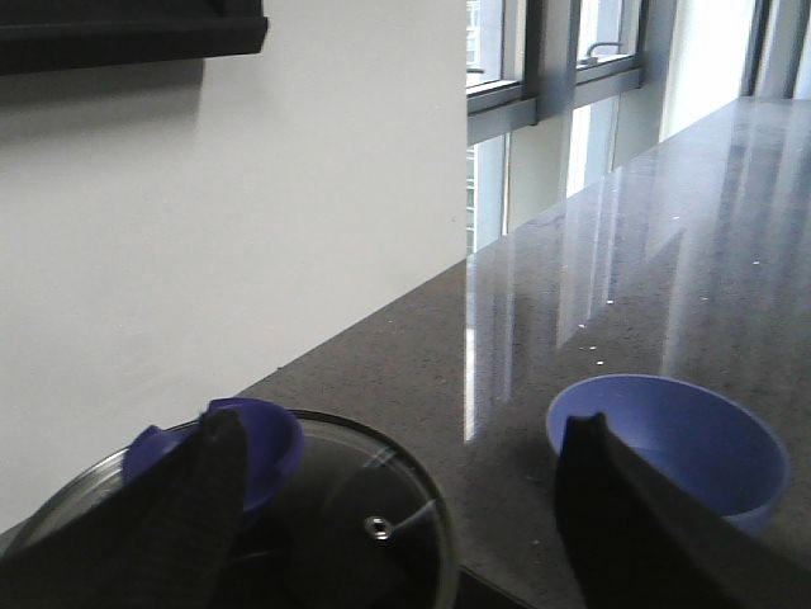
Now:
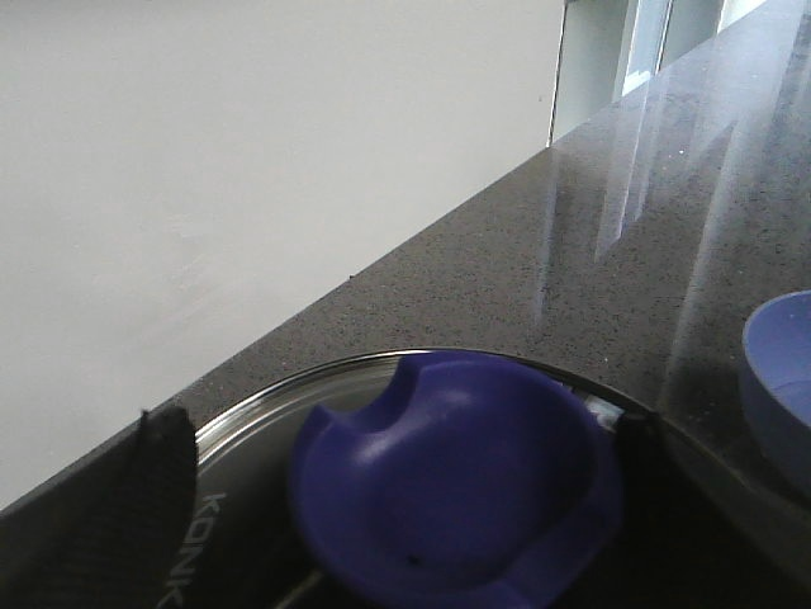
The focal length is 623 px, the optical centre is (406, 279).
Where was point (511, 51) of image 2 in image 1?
[421, 184]
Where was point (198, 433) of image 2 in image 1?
[101, 461]
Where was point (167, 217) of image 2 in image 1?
[117, 320]
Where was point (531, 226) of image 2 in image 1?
[437, 325]
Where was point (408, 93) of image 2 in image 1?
[327, 220]
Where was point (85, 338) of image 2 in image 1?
[45, 414]
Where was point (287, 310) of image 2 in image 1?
[219, 395]
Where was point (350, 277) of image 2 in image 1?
[278, 368]
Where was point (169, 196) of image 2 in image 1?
[119, 303]
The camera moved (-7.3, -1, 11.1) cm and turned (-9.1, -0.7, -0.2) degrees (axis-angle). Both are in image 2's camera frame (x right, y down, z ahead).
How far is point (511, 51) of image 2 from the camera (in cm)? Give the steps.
Same point in image 1: (421, 184)
Lens distortion: small
Without the rotation = (421, 184) rotated by (9.1, 0.7, 0.2) degrees = (430, 79)
Shift in x = 430 - 511 = -81 px
Pixels from centre = 430 - 406 = 24 px
Depth = (focal length × move right - pixels from centre × move ahead) / shift = (623 × (-7.3) - 24 × 11.1) / (-81) = (-4547.9 - 266.4) / (-81) = -4814.3 / (-81) = 59.4 cm
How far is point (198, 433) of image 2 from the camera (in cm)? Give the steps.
Same point in image 1: (101, 461)
Lens distortion: small
Without the rotation = (101, 461) rotated by (9.1, 0.7, 0.2) degrees = (120, 356)
Shift in x = 120 - 198 = -78 px
Pixels from centre = 120 - 406 = -286 px
Depth = (focal length × move right - pixels from centre × move ahead) / shift = (623 × (-7.3) - (-286) × 11.1) / (-78) = (-4547.9 - (-3174.6)) / (-78) = -1373.3 / (-78) = 17.6 cm
